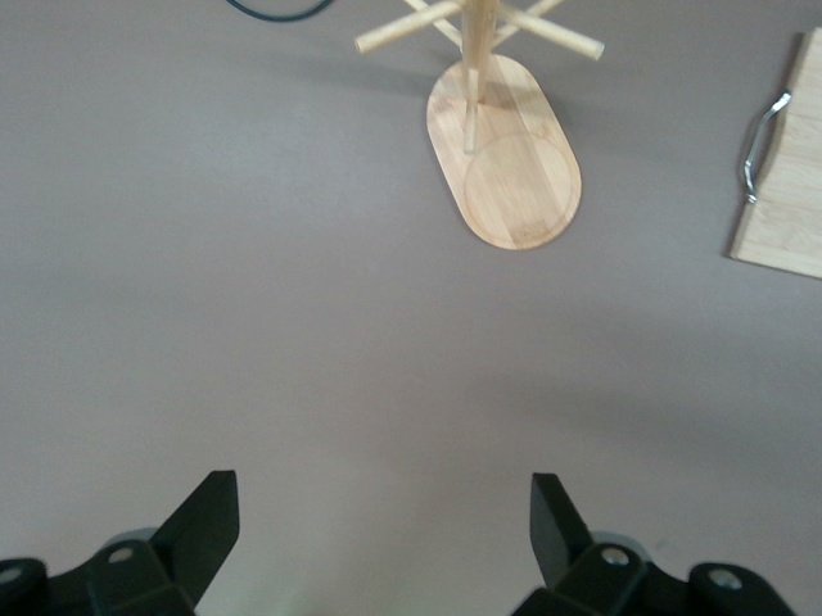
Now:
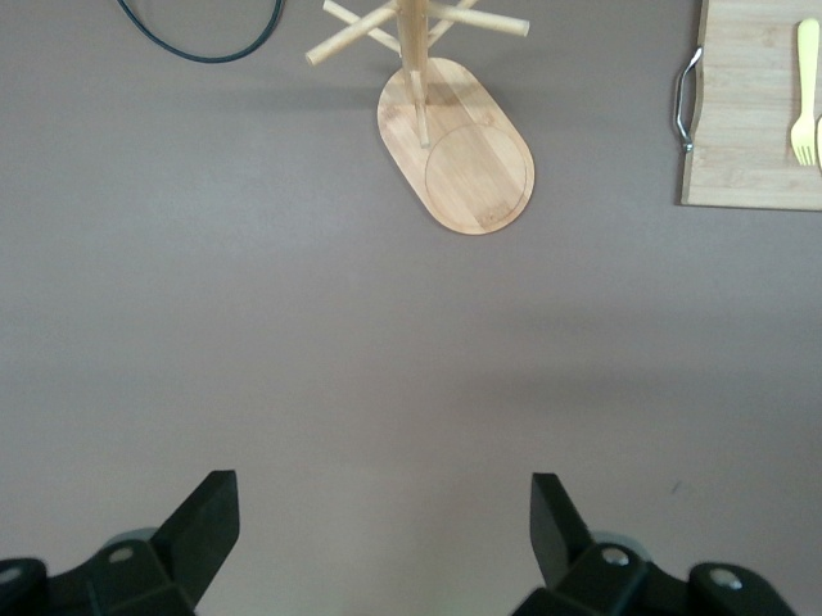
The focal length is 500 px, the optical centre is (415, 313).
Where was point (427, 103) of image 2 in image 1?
[481, 103]
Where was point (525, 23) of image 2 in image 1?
[600, 45]
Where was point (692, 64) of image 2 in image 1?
[776, 110]
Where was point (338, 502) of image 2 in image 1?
[316, 488]
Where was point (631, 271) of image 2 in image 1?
[661, 317]
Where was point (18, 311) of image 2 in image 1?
[38, 239]
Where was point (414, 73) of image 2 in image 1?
[472, 72]
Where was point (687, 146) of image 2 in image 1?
[750, 197]
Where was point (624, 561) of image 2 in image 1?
on the gripper
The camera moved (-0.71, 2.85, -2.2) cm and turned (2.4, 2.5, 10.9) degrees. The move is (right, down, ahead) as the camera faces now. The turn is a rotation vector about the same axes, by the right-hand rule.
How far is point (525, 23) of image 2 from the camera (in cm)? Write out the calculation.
In image 1: (600, 45)
Lens distortion: small
With the camera's turn undone = (600, 45) rotated by (-2.4, -2.5, -10.9) degrees = (522, 48)
Shift in y = 48 - 23 = 25 px
Pixels from centre = 48 - 313 = -265 px
Depth = (focal length * move down - pixels from centre * move ahead) / shift = (500 * 2.85 - (-265) * (-2.2)) / 25 = (1425 - 583) / 25 = 842 / 25 = 33.7 cm
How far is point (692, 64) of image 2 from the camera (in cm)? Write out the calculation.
In image 1: (776, 110)
Lens distortion: small
With the camera's turn undone = (776, 110) rotated by (-2.4, -2.5, -10.9) degrees = (697, 80)
Shift in y = 80 - 64 = 16 px
Pixels from centre = 80 - 313 = -233 px
Depth = (focal length * move down - pixels from centre * move ahead) / shift = (500 * 2.85 - (-233) * (-2.2)) / 16 = (1425 - 512.6) / 16 = 912.4 / 16 = 57.0 cm
